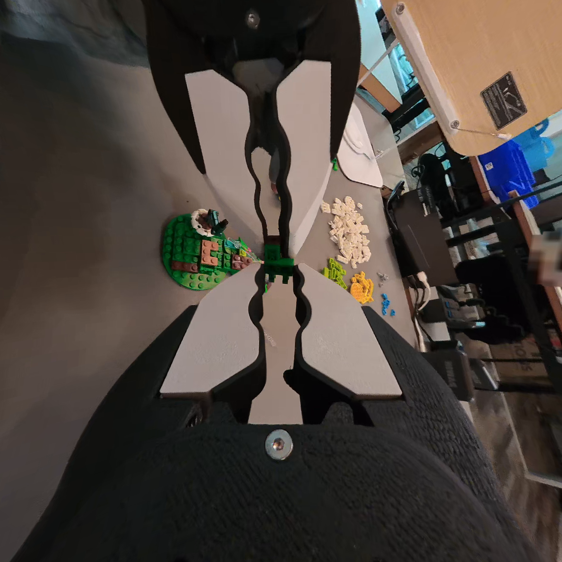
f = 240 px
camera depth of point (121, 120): 22.5 cm
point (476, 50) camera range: 36.1 cm
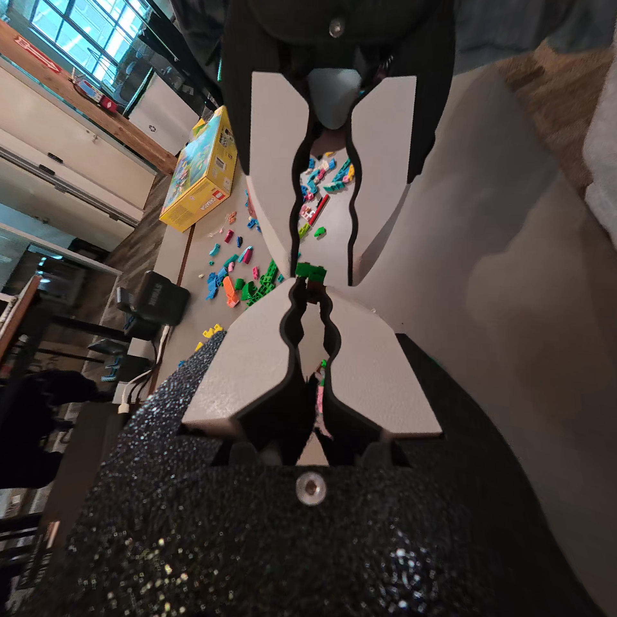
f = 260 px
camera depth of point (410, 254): 24.9 cm
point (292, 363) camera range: 8.1 cm
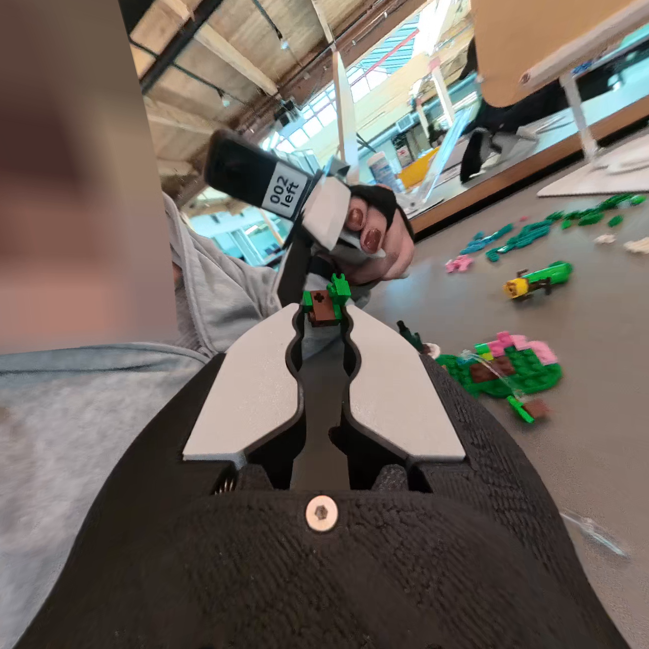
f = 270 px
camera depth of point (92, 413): 17.2 cm
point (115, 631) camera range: 3.8 cm
